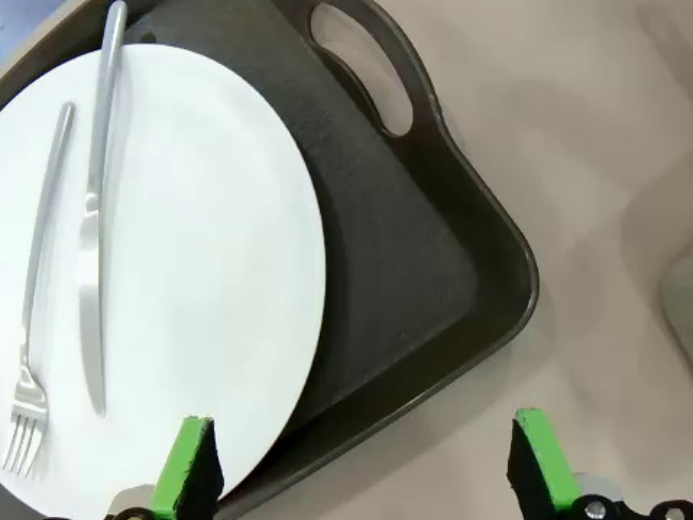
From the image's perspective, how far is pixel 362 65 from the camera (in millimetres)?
262

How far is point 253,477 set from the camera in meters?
0.222

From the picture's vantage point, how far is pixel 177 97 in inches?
9.82

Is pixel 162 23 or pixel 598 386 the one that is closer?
pixel 598 386

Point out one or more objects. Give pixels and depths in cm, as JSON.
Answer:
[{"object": "white plate", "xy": [185, 258], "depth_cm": 24.4}]

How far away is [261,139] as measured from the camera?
9.34 inches

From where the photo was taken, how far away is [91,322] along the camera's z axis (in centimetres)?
24.7

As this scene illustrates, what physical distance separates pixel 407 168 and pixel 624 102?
0.123 m

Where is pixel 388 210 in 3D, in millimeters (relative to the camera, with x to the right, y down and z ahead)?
(20, -23, 245)

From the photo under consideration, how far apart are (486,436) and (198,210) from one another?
172mm

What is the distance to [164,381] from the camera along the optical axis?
23.8 centimetres

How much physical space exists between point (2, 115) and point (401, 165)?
24.3 cm

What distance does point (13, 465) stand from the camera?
0.770ft

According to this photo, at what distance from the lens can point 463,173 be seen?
0.219 meters

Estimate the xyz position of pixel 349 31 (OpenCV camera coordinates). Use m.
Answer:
(0.001, -0.124, 0.266)

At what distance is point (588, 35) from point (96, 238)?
0.283m
